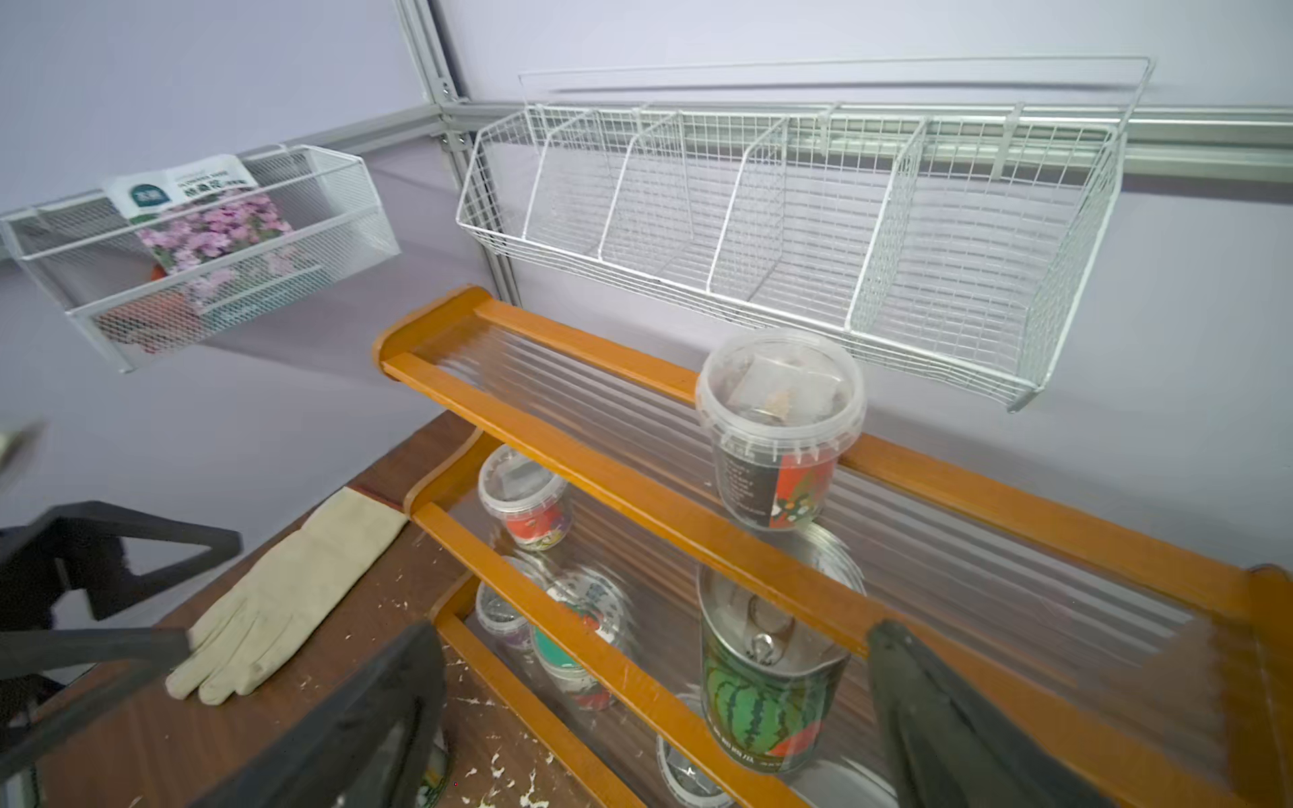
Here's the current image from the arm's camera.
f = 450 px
Width across the top cup at (778, 385), please.
[a] 6.0 centimetres
[b] 10.5 centimetres
Answer: [a]
Where along the depth axis is the top cup at (778, 385), counting from the camera?
[a] 19.4 centimetres
[b] 9.3 centimetres
[c] 4.5 centimetres
Answer: [a]
Using depth, how far is the top cup at (778, 385) from the watermelon tin at (774, 666)?
[a] 6.5 centimetres
[b] 29.3 centimetres
[c] 10.8 centimetres
[d] 17.8 centimetres
Answer: [c]
